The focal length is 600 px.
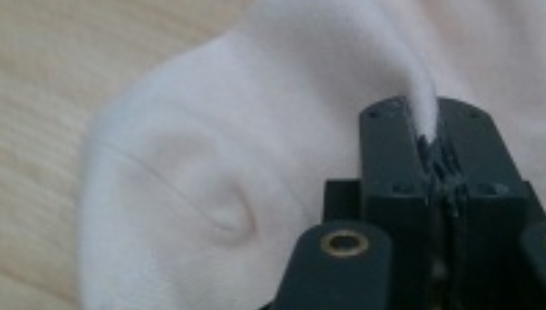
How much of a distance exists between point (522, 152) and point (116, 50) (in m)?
0.091

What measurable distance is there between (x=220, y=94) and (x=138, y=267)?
0.031 metres

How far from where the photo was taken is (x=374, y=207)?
7.3cm

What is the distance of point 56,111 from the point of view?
0.134 metres

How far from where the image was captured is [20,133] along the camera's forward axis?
133mm

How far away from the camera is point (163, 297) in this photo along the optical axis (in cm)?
9.3

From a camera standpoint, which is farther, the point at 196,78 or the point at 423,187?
the point at 196,78

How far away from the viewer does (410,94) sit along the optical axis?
0.305 ft

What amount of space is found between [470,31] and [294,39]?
0.114 ft

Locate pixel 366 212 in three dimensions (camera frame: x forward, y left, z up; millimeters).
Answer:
(74, -12, -7)

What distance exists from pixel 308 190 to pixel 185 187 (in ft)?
0.065

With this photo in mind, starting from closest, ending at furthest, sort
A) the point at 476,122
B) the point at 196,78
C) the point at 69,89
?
1. the point at 476,122
2. the point at 196,78
3. the point at 69,89

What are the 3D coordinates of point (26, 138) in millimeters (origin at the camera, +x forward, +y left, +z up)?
(132, 50, 4)

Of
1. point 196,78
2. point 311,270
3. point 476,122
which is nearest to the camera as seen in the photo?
point 311,270

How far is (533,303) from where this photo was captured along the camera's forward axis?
0.064 meters

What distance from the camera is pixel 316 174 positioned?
9.8 centimetres

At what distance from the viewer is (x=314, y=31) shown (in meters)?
0.101

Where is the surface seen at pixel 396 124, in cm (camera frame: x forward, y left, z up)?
(8.7, -1.8, 0.4)

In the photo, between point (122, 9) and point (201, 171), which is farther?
point (122, 9)

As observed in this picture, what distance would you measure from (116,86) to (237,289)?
0.061 meters

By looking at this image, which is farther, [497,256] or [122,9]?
[122,9]

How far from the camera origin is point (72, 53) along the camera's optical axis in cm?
14.0

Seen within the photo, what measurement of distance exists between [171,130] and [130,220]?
1.6 centimetres
